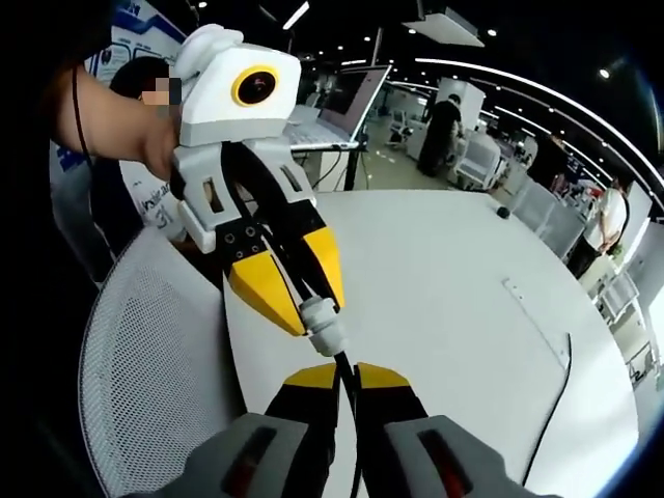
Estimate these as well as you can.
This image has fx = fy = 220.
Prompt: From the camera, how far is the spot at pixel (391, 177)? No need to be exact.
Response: The camera is 291 cm from the spot at pixel (391, 177).

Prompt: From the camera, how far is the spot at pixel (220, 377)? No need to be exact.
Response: The camera is 23 cm from the spot at pixel (220, 377).

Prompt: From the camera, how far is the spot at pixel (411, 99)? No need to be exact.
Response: The camera is 424 cm from the spot at pixel (411, 99).

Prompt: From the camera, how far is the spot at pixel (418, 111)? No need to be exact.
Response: The camera is 425 cm from the spot at pixel (418, 111).

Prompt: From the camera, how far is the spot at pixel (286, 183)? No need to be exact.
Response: The camera is 14 cm from the spot at pixel (286, 183).

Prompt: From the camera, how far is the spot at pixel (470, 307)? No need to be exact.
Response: The camera is 37 cm from the spot at pixel (470, 307).

